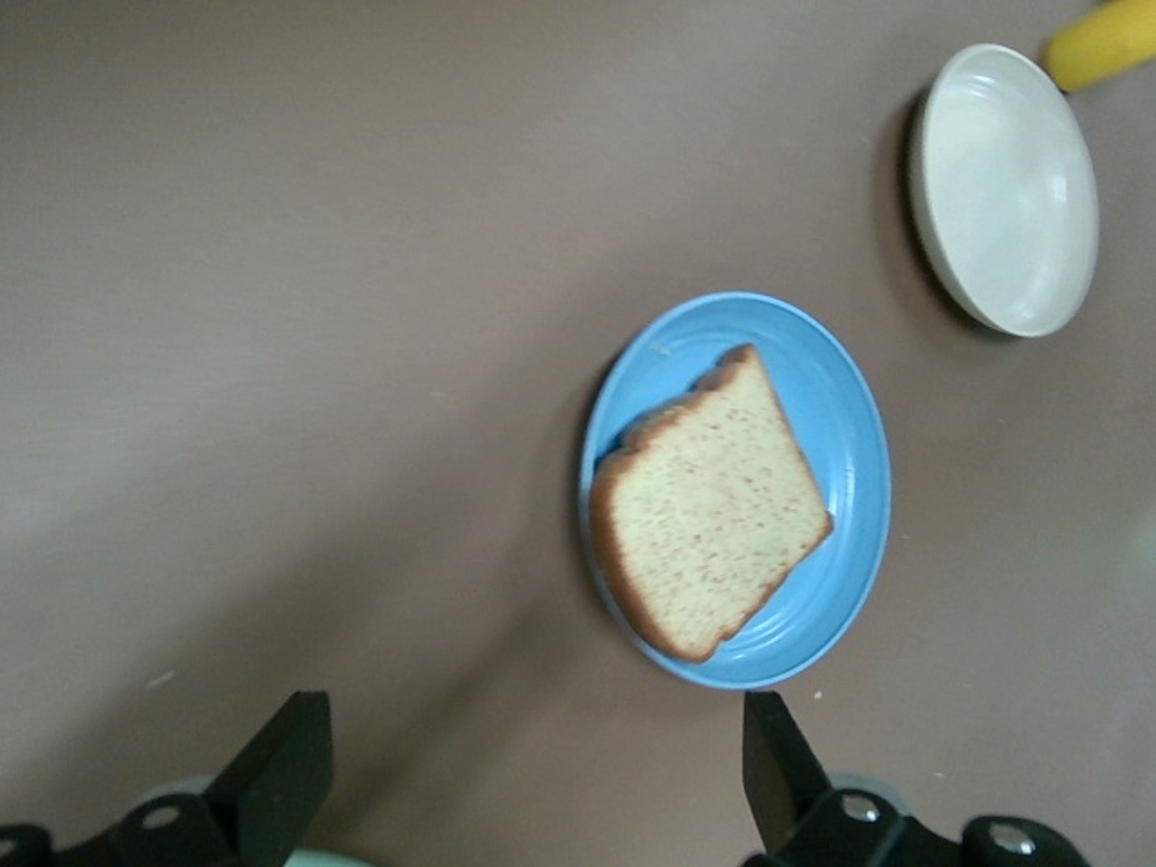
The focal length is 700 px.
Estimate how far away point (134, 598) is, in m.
0.248
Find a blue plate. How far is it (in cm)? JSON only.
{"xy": [820, 387], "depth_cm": 39.0}
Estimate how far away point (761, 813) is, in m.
0.132
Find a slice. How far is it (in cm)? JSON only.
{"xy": [708, 510], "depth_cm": 32.9}
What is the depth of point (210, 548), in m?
0.260
